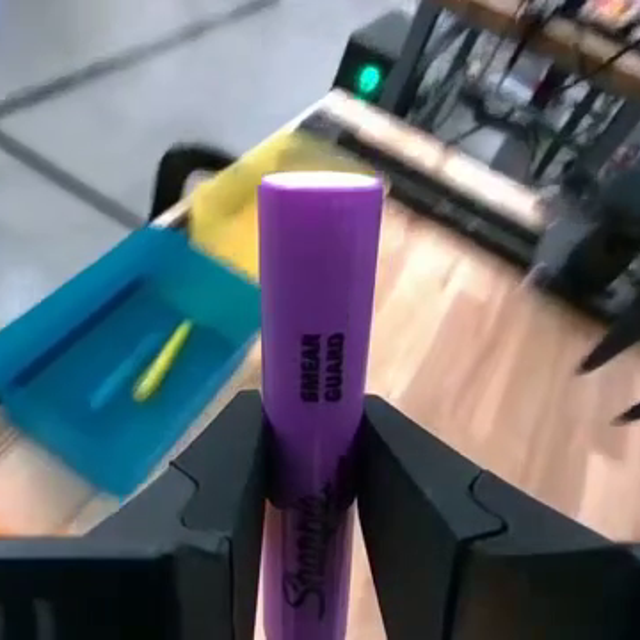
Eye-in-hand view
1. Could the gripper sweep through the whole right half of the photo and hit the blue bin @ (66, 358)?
No.
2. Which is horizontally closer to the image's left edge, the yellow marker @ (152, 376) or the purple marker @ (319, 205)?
The yellow marker.
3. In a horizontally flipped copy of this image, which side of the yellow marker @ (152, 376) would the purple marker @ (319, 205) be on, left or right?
Left.
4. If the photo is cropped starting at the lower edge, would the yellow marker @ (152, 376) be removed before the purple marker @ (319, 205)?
Yes.
